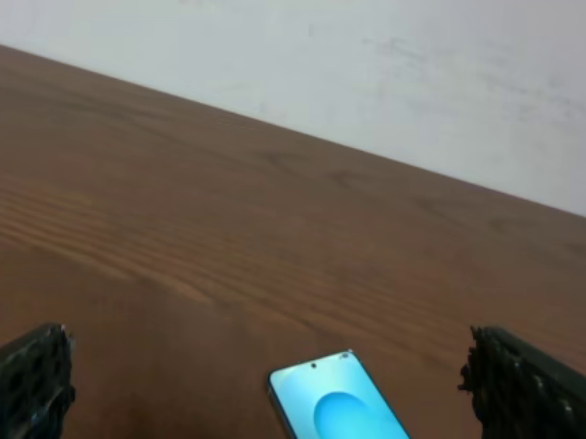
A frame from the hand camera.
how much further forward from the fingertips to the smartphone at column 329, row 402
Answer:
4.4 inches.
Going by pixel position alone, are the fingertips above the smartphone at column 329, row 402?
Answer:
Yes.
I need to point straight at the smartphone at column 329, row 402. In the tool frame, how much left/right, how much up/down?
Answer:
Right 1.5 inches, down 6.2 inches.
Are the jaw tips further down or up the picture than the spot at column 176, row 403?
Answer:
Up.
